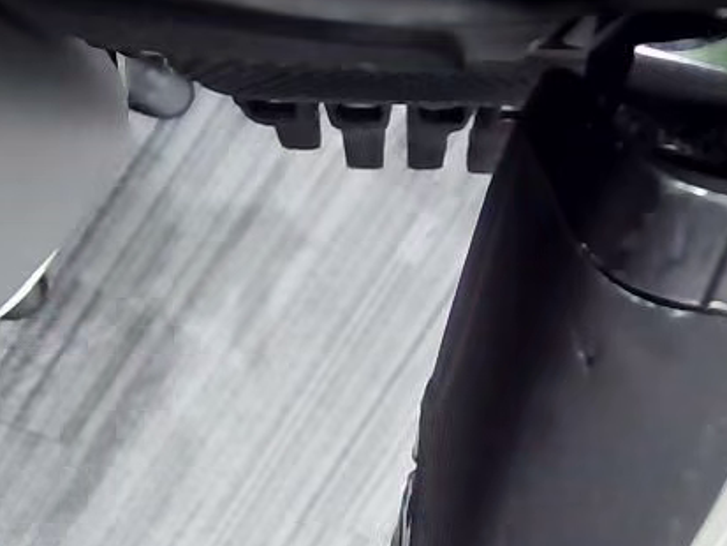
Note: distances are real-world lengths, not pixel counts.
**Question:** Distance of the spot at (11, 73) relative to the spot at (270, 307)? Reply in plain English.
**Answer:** ~56.5 centimetres

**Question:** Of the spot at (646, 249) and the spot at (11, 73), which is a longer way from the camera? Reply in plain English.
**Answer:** The farther one is the spot at (11, 73).

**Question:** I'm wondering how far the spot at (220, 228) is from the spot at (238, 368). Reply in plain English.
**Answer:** Best guess: 18.6 centimetres.

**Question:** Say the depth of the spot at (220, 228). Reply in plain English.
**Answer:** Depth: 64.6 centimetres.

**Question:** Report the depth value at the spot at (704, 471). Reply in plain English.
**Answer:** Maybe 5.6 centimetres.

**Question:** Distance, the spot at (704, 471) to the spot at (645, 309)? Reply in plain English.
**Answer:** I get 2.2 centimetres.

